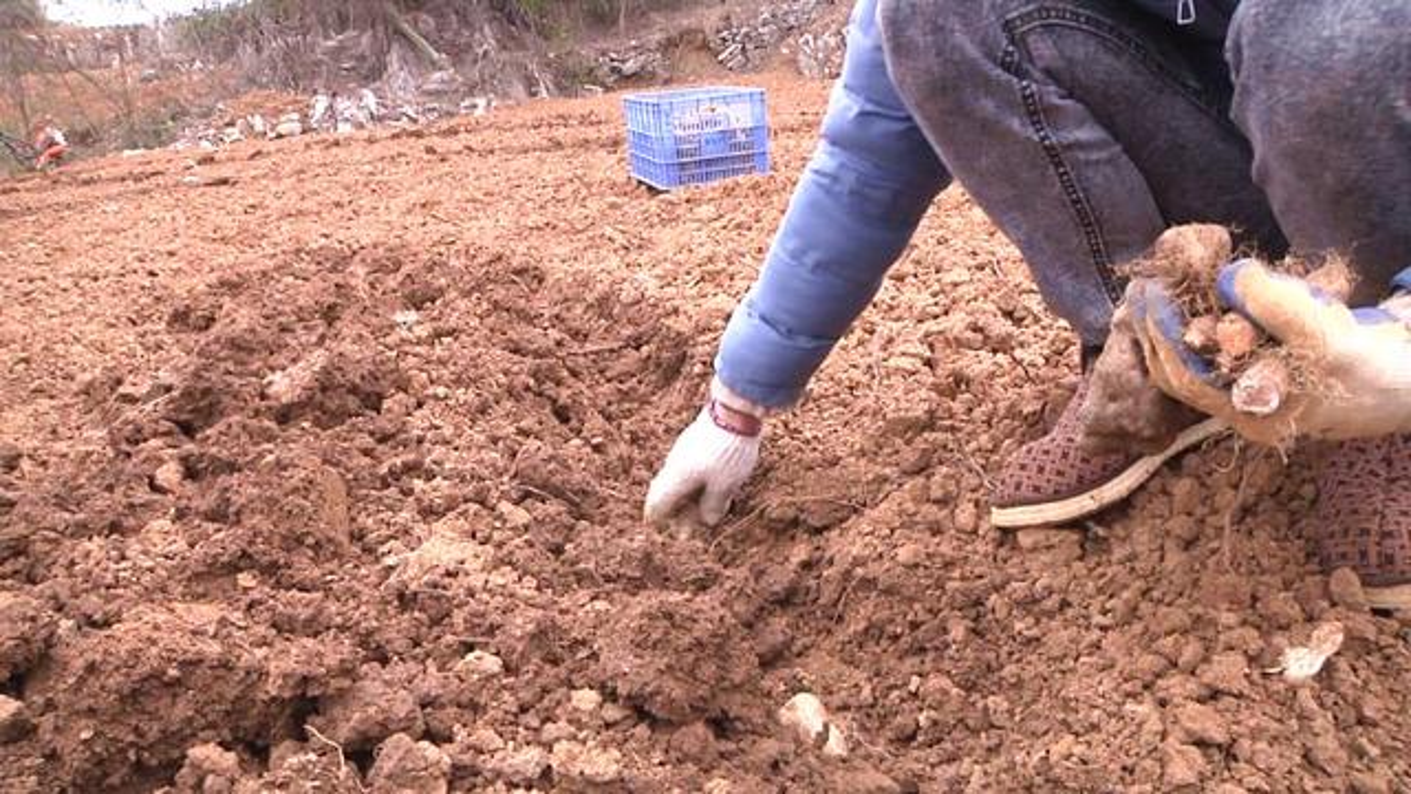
Of the surface at [638, 625] and the surface at [702, 492], the camera is farther from the surface at [702, 492].
Measured from the camera, the farther of the surface at [757, 340] and the surface at [1319, 356] is the surface at [757, 340].
Judging by eye, the muddy shoe at [1076, 473] is 1.58 m from the camera.
Measured in 3D, the distance from the white work glove at [708, 462] to the surface at [638, 625] is 0.28 m.
Measured from the camera, the white work glove at [708, 462] is 1.75 m away.
